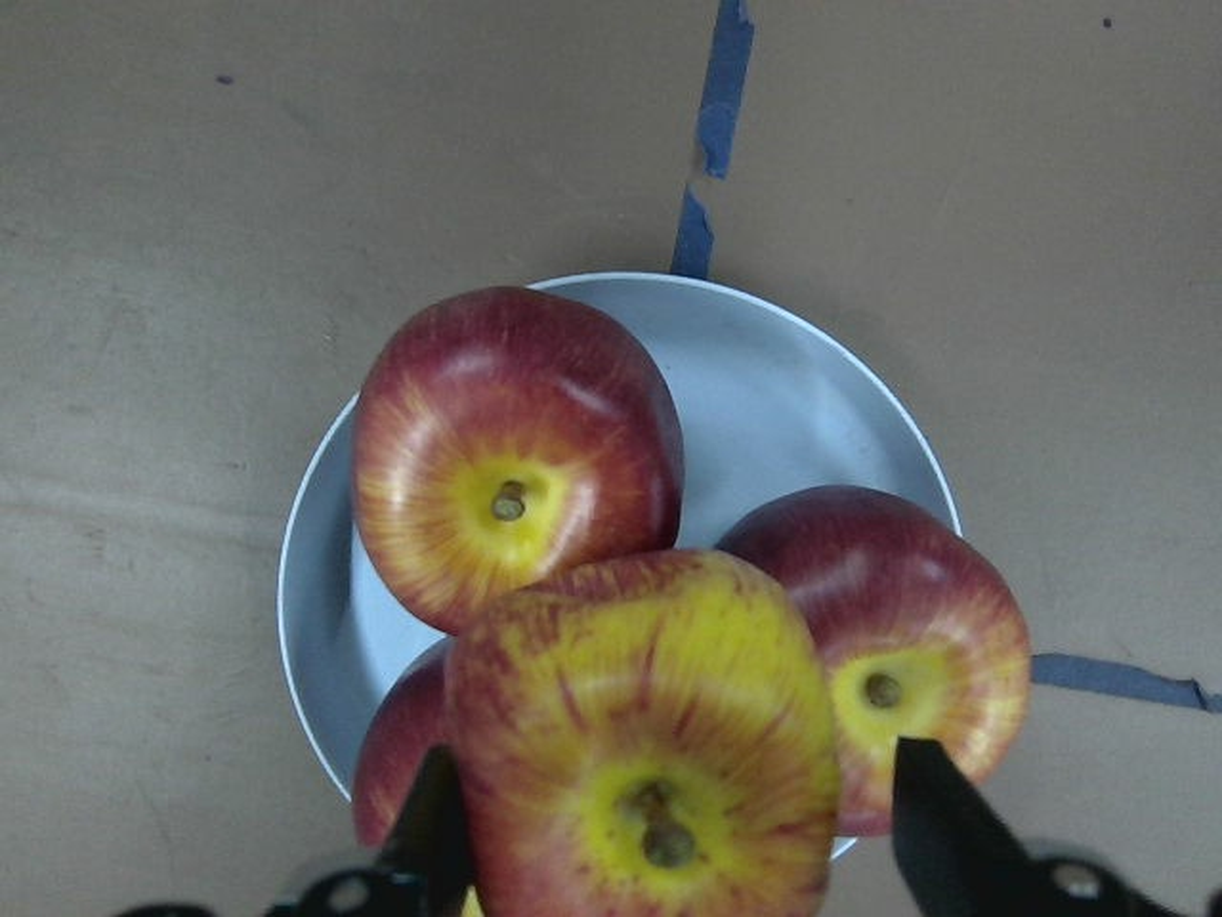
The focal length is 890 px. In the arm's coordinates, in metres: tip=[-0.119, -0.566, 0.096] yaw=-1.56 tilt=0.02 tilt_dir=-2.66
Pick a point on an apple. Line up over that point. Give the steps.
Apple: pixel (650, 738)
Spot straight below the gripper: (680, 778)
Error right in the image ≈ -0.006 m
Error up in the image ≈ 0.021 m
Image right, in the arm's axes = (cos(yaw), sin(yaw)) = (cos(-1.56), sin(-1.56)) = (0.011, -1.000)
Image up, in the arm's axes = (-sin(yaw), cos(yaw)) = (1.000, 0.011)
Move = error right * image right + error up * image up = -0.006 * (0.011, -1.000) + 0.021 * (1.000, 0.011) = (0.021, 0.006) m
Target = tip + move = (-0.119, -0.566) + (0.021, 0.006) = (-0.098, -0.560) m
Distance to move = sqrt(0.021^2 + 0.006^2) = 0.022 m
Lined up before the move (within 0.02 m)? 0.022 >= 0.02, so no
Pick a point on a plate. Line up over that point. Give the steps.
Plate: pixel (802, 409)
Spot straight below the gripper: (680, 778)
Error right in the image ≈ 0.041 m
Error up in the image ≈ 0.060 m
Image right, in the arm's axes = (cos(yaw), sin(yaw)) = (cos(-1.56), sin(-1.56)) = (0.011, -1.000)
Image up, in the arm's axes = (-sin(yaw), cos(yaw)) = (1.000, 0.011)
Move = error right * image right + error up * image up = 0.041 * (0.011, -1.000) + 0.060 * (1.000, 0.011) = (0.060, -0.040) m
Target = tip + move = (-0.119, -0.566) + (0.060, -0.040) = (-0.059, -0.606) m
Distance to move = sqrt(0.060^2 + (-0.040)^2) = 0.072 m
Lined up before the move (within 0.02 m)? 0.072 >= 0.02, so no
